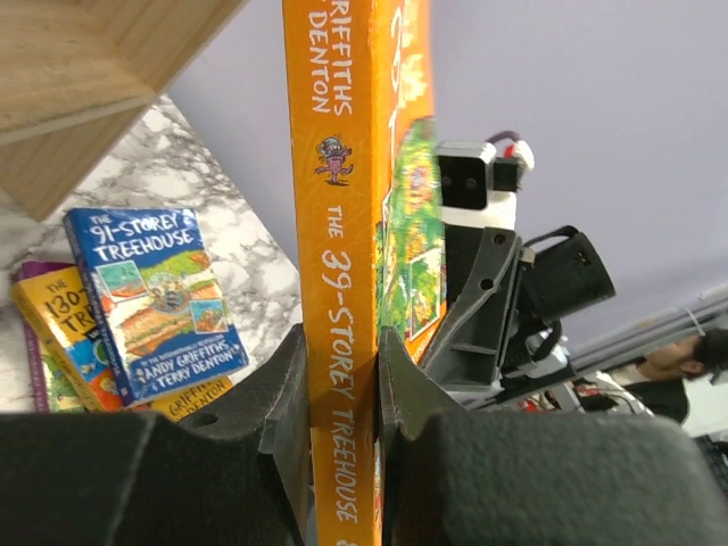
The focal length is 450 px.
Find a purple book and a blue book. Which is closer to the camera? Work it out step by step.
Purple book: at (54, 395), depth ≈ 37.8 cm
Blue book: at (171, 336), depth ≈ 44.3 cm
Depths: 37.8 < 44.3
Answer: purple book
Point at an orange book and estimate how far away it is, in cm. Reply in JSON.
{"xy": [357, 56], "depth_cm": 9.4}
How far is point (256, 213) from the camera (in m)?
0.839
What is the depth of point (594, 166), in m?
0.654
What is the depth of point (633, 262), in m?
0.701
